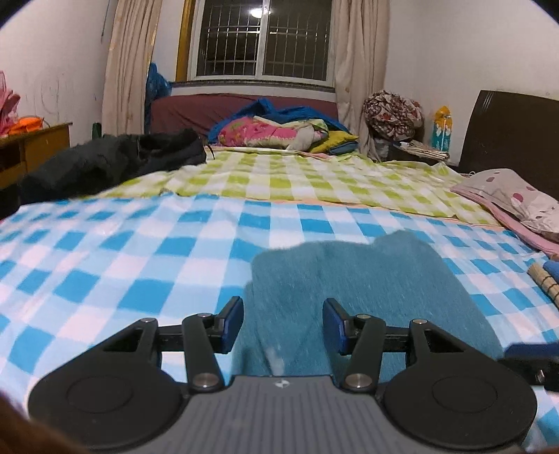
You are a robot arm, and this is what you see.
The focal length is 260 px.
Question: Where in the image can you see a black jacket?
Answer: <112, 164>

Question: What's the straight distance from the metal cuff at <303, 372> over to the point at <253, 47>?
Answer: No metal cuff visible.

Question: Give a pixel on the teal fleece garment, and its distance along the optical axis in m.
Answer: <367, 279>, 0.208 metres

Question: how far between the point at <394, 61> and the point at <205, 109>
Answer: ~1.734 metres.

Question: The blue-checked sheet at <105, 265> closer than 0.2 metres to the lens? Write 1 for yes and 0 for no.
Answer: 0

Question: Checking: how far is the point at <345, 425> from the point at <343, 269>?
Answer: ~0.178 metres.

